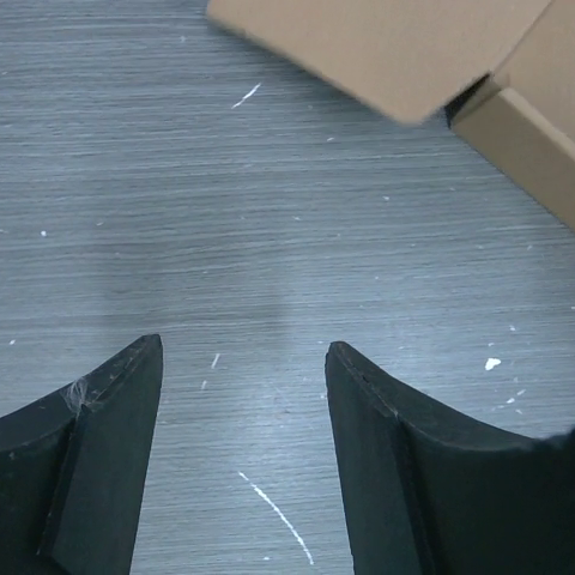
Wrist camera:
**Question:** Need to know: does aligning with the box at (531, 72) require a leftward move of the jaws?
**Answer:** no

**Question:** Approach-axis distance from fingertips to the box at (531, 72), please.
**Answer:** 0.228 m in the pointing direction.

